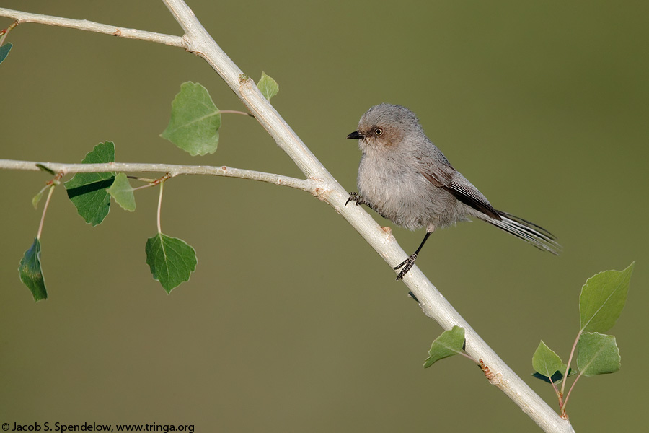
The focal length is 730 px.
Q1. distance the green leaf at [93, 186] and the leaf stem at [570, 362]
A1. around 20.8 centimetres

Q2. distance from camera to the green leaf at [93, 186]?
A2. around 30.6 centimetres

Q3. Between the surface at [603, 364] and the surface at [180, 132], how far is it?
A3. around 19.4 centimetres

